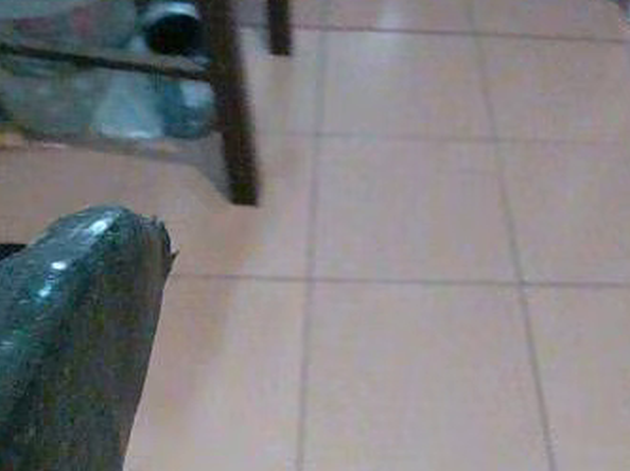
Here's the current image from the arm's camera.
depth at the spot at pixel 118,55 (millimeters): 938
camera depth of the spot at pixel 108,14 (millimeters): 1013
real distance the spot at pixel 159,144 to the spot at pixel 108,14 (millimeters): 209
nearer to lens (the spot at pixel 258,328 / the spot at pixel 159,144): spot at pixel 258,328
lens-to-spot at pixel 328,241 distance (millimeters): 1025
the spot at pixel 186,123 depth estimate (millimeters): 1125
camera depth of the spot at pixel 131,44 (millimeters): 1062
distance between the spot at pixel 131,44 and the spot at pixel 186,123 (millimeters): 134
